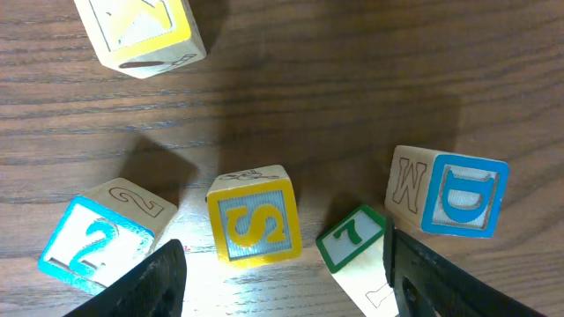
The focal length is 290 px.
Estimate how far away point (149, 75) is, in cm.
11.5
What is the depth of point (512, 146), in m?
0.138
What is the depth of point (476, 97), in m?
0.133
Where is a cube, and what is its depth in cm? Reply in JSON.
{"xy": [251, 199], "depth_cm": 9.8}
